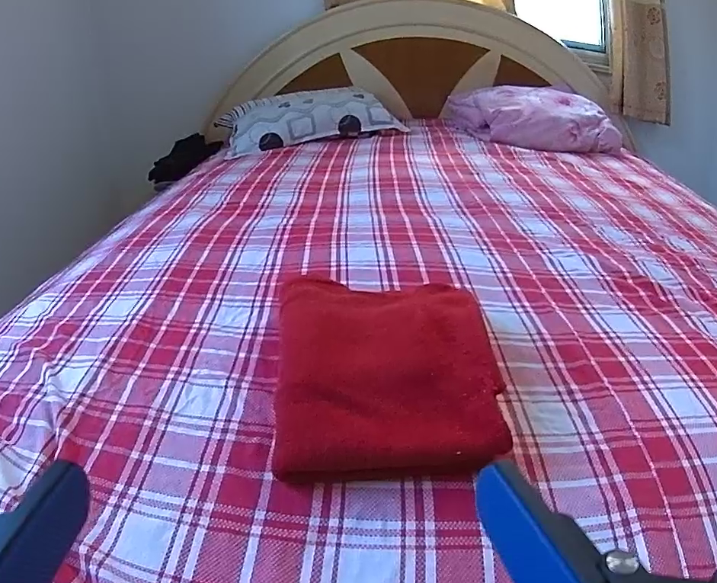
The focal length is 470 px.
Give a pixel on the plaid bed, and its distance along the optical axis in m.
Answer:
(635,283), 0.624 m

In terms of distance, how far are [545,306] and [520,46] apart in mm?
1582

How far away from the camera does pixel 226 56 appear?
1.828 metres

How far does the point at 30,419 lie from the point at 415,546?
39.1 centimetres

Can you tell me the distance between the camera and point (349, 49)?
5.760 ft

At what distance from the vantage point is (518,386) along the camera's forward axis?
444mm

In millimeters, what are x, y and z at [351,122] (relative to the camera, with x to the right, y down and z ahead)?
(-9, -570, 1504)

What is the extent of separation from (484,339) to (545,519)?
1.146ft

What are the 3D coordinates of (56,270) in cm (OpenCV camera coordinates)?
(-116.1, -10.4, 153.8)

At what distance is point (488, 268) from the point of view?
66.2cm

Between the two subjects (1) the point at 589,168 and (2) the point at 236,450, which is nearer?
(2) the point at 236,450

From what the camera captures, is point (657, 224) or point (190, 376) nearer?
point (190, 376)

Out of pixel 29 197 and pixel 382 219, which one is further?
pixel 29 197

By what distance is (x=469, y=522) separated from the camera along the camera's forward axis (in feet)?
1.000

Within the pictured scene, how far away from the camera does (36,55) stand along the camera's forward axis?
1.310m

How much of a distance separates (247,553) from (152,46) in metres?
2.183

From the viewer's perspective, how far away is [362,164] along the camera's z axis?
3.925 feet

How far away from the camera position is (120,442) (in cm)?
36.8
